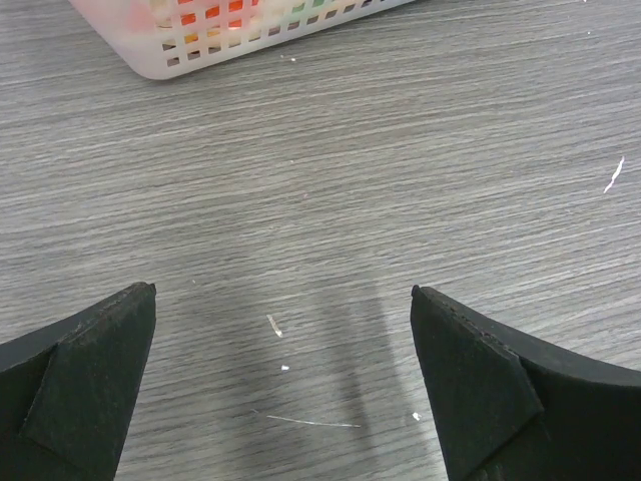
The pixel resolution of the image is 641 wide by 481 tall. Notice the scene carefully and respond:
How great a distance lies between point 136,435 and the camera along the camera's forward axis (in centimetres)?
16.0

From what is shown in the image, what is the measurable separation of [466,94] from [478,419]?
0.187m

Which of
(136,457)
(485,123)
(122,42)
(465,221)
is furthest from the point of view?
(485,123)

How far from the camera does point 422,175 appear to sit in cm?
21.6

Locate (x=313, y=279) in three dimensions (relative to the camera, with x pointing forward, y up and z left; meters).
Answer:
(0.191, -0.017, 0.003)

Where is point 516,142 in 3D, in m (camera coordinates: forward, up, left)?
(0.229, 0.050, -0.100)

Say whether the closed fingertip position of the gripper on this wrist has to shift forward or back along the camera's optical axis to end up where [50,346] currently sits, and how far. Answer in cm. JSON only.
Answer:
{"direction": "back", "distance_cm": 6.2}

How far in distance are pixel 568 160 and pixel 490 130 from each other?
1.63 inches

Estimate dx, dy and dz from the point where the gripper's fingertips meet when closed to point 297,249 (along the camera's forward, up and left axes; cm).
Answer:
(4.7, 1.5, -0.3)

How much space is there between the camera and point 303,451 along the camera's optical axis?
0.540ft

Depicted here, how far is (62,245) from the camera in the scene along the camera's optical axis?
185mm

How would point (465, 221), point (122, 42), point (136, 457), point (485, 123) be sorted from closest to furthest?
1. point (136, 457)
2. point (122, 42)
3. point (465, 221)
4. point (485, 123)

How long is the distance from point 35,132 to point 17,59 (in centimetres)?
5.1

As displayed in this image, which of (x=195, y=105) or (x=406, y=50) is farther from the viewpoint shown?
(x=406, y=50)

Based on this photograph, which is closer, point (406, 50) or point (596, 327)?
point (596, 327)

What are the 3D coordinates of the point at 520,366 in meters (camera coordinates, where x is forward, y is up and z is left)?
(0.083, -0.023, -0.037)

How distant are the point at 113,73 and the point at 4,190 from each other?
0.269 ft

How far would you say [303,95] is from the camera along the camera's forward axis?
22.8 cm

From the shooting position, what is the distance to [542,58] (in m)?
0.253

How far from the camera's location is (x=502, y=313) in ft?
0.635

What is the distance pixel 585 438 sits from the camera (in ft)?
0.215

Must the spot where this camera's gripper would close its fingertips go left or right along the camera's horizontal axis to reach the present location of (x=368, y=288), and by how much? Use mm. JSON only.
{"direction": "right", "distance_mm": 34}

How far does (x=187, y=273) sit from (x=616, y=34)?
279 mm

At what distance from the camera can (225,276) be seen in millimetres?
187

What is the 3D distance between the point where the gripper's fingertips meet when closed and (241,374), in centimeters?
4.7

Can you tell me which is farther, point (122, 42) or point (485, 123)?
point (485, 123)

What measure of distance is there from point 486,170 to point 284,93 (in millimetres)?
110
